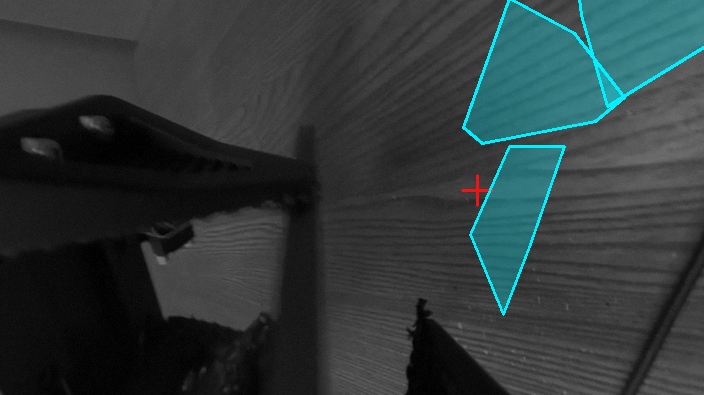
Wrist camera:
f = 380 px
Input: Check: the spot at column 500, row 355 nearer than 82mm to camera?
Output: No.
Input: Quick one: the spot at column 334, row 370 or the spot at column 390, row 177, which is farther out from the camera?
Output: The spot at column 334, row 370.
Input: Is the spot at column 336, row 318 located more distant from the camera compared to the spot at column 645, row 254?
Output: Yes.
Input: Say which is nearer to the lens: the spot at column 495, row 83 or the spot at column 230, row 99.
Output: The spot at column 495, row 83.
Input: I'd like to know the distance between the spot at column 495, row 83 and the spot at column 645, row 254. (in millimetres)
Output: 100mm.
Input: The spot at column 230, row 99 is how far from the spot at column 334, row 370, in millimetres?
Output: 308mm.
